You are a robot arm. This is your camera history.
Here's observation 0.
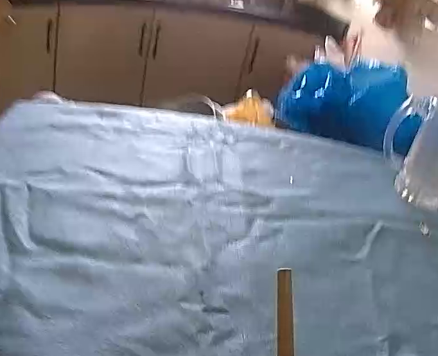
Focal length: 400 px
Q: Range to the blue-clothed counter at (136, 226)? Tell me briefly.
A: I'd estimate 36.4 centimetres.
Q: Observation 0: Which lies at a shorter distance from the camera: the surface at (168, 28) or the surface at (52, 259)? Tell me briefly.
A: The surface at (52, 259) is closer.
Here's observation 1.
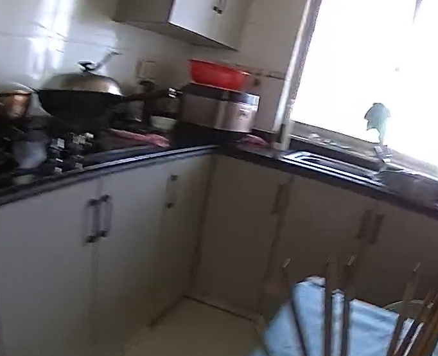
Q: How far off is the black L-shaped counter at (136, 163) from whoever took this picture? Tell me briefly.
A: It's about 119.8 centimetres away.
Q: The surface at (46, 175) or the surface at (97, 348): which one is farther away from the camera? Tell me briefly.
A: The surface at (97, 348) is the more distant one.
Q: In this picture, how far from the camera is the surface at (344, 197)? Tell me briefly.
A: 152.8 centimetres, roughly.
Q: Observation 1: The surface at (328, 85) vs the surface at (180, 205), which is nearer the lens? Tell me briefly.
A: The nearer one is the surface at (180, 205).
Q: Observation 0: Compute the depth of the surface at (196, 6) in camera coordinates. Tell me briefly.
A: The depth is 134.9 centimetres.
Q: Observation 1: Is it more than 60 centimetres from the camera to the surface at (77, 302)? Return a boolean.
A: true
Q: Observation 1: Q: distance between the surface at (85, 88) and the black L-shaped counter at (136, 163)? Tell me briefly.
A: Estimated: 29.1 centimetres.
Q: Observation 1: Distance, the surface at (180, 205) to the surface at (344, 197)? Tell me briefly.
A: Roughly 65.3 centimetres.
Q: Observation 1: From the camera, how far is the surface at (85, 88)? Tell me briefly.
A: Close to 116.7 centimetres.
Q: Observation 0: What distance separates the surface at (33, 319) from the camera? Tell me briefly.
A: Depth: 25.6 centimetres.
